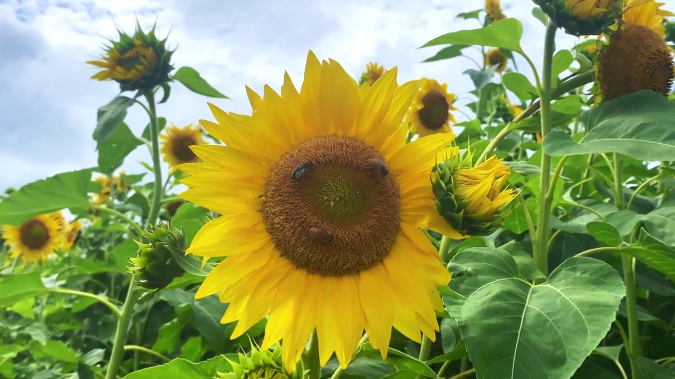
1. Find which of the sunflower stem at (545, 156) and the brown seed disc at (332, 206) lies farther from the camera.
sunflower stem
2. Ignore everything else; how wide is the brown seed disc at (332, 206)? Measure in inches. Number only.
3.6
